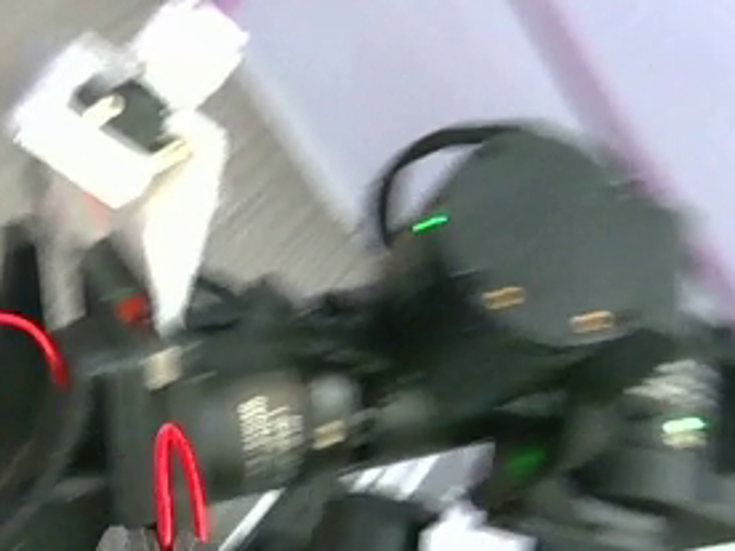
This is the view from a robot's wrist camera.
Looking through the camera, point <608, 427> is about 12.4 inches away.
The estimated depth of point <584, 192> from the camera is 10.4 inches.
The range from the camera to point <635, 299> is 10.1 inches.
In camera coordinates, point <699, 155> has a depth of 27.7 inches.
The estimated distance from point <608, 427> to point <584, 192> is 3.3 inches.
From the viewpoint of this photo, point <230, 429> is 11.0 inches away.
